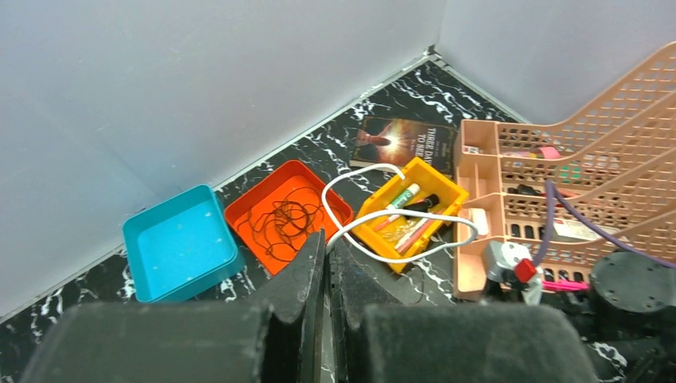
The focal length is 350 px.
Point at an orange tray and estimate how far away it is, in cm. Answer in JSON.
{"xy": [264, 223], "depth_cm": 68.9}
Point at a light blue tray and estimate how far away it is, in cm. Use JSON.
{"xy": [184, 257], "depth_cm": 67.0}
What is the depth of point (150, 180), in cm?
66.2
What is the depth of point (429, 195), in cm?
67.7
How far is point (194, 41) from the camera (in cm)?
53.7
